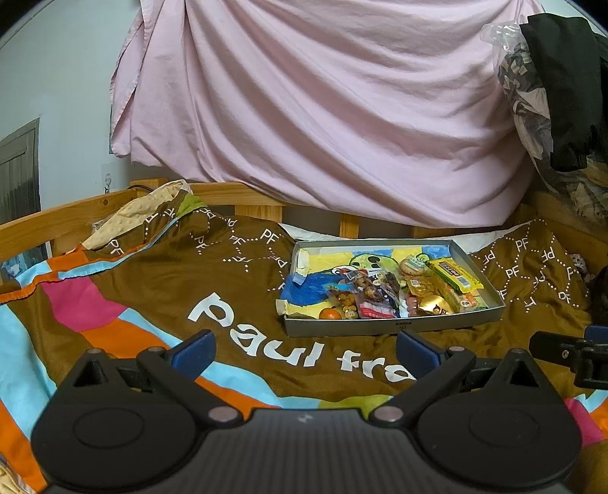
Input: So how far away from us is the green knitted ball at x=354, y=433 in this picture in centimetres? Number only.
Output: Green knitted ball not found
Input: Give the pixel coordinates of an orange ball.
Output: x=330, y=314
